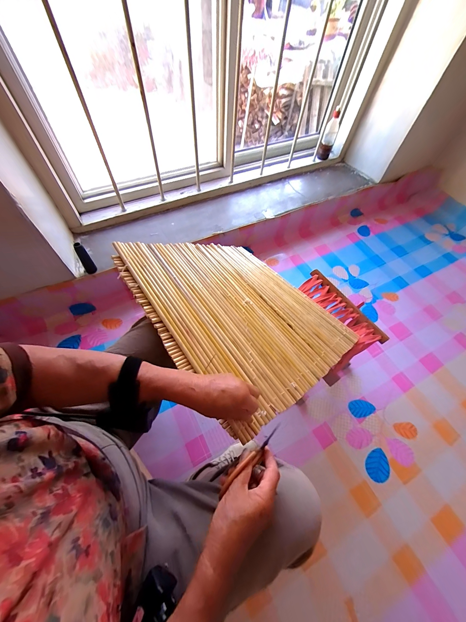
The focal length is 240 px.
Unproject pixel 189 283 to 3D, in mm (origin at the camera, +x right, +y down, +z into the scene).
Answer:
(-100, -64, 540)

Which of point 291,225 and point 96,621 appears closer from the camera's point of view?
point 96,621

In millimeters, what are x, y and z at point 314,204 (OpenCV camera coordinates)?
(373, -488, 1082)

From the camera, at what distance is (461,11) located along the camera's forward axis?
715 millimetres

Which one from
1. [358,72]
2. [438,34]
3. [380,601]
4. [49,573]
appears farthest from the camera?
[358,72]

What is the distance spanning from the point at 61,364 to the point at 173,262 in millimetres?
341

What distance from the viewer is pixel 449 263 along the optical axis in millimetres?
1092

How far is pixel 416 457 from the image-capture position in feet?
2.310

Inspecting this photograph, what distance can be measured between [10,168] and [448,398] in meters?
1.613

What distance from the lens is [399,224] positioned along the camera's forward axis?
1.217 metres

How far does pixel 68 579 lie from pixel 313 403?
701mm

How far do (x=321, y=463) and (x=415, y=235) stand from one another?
114.3cm

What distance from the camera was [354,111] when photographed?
40.54 inches

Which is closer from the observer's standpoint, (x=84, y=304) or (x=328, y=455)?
(x=328, y=455)

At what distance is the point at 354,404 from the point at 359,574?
0.403 m

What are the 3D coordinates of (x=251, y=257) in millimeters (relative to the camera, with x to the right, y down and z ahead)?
(59, -172, 757)

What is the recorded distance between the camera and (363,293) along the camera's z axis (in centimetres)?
100.0

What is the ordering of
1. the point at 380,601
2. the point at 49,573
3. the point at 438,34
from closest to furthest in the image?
the point at 49,573
the point at 380,601
the point at 438,34

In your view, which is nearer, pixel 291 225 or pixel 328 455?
pixel 328 455

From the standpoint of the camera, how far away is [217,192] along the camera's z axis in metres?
1.069

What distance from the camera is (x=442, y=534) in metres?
0.613

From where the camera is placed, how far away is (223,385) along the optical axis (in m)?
0.344

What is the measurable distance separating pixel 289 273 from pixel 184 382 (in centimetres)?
83.4
